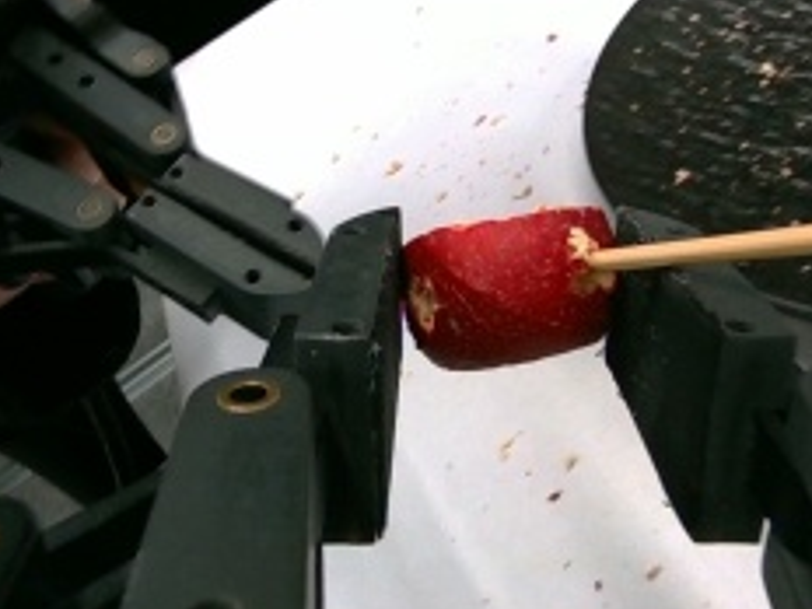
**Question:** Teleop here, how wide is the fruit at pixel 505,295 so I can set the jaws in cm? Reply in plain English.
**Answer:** That'd be about 1.8 cm.

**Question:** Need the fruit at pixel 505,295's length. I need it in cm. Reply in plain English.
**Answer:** Best guess, 2.6 cm.

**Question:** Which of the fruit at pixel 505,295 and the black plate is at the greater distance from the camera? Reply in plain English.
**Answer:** It's the black plate.

